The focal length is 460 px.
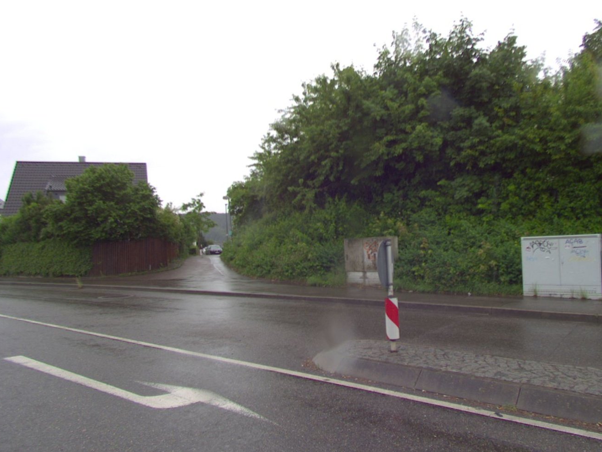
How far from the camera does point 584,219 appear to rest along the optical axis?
13.7 m

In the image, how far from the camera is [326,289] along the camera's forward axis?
1587cm

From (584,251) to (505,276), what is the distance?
203 centimetres

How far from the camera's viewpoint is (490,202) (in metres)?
15.0

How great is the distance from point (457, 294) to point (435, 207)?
437 cm

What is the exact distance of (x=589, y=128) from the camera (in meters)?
13.2

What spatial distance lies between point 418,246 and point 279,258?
19.9 feet

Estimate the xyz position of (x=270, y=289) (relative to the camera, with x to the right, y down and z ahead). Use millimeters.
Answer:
(-987, 2050, 15278)

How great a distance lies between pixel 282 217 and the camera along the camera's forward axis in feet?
77.2

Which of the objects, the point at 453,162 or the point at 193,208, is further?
the point at 193,208

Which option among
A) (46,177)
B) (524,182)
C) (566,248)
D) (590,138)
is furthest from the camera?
(46,177)

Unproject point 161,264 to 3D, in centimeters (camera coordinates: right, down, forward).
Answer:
(-741, 202, 2488)

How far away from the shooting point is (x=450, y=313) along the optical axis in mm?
10115

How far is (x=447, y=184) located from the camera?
15.6 m

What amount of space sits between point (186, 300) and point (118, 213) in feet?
33.1

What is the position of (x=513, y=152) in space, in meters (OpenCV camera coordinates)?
(6.79, -2.30, 14.52)

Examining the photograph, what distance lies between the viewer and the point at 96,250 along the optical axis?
23.1 m

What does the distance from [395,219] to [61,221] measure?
56.7 feet

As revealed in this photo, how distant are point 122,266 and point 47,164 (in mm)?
22573

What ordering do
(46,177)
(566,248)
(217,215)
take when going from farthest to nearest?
1. (217,215)
2. (46,177)
3. (566,248)

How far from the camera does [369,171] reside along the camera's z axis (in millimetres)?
16919

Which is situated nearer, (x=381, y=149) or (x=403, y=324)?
(x=403, y=324)
